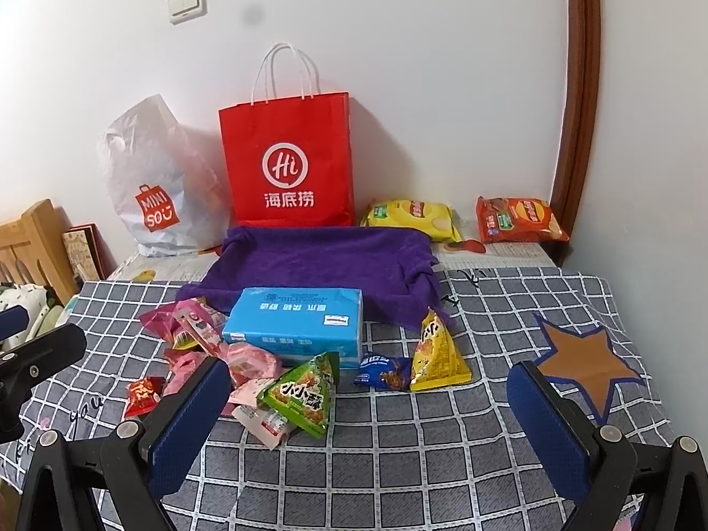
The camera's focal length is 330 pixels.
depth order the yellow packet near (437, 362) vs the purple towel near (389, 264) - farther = the purple towel
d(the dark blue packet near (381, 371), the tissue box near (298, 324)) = 10 cm
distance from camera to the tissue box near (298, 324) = 35 cm
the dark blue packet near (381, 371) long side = 6 cm
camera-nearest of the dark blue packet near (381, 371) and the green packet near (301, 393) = the green packet
